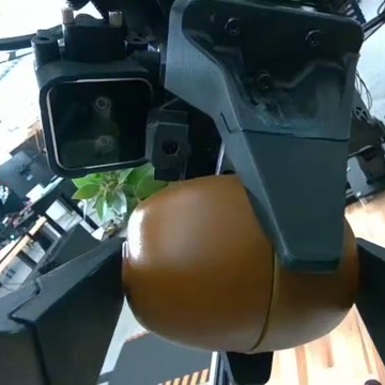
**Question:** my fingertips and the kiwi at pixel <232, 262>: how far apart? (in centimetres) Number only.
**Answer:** 3.4

